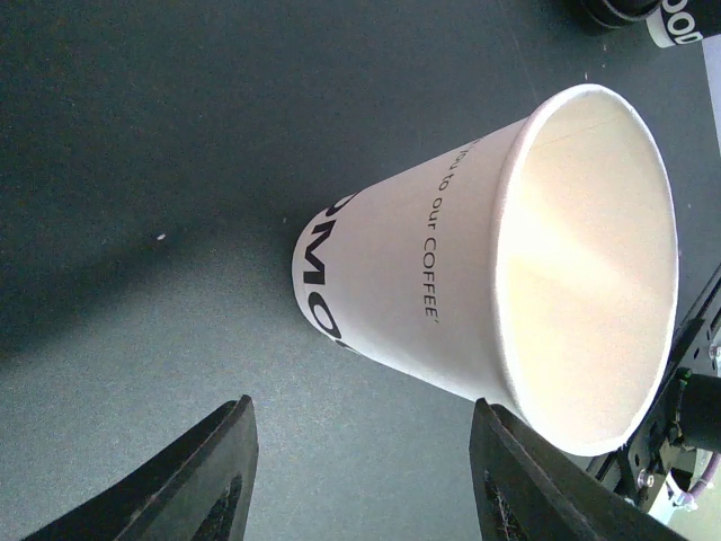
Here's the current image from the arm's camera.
To get the tool pointing straight at the white paper cup seen at (504, 273), which way do I go and by how much? Right by 1.1 in and up by 1.3 in
How far forward, along the gripper's axis, is the white paper cup seen at (504, 273) from the tips of the jaws? About 0.3 in
